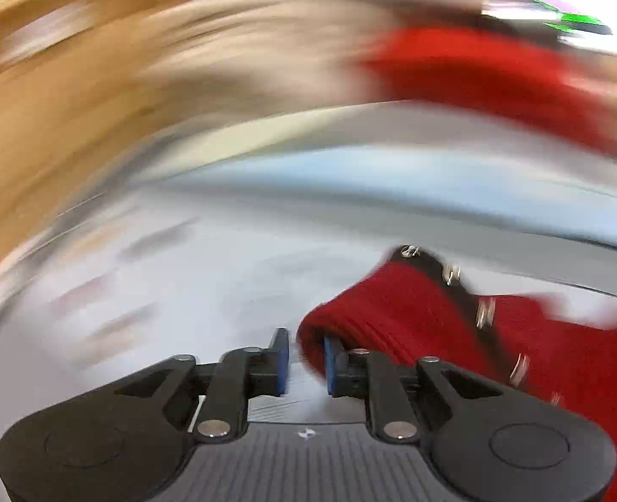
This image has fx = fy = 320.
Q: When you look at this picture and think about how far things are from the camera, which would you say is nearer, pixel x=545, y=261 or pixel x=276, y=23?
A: Pixel x=545, y=261
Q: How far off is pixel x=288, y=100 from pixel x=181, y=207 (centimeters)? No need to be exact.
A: 31 cm
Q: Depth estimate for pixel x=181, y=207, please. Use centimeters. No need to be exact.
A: 54 cm
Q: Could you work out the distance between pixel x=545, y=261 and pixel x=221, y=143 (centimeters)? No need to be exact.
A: 64 cm
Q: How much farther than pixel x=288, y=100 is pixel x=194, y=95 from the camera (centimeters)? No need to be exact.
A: 17 cm
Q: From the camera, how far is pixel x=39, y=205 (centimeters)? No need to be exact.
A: 58 cm
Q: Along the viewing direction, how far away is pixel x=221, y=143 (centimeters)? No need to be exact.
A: 63 cm
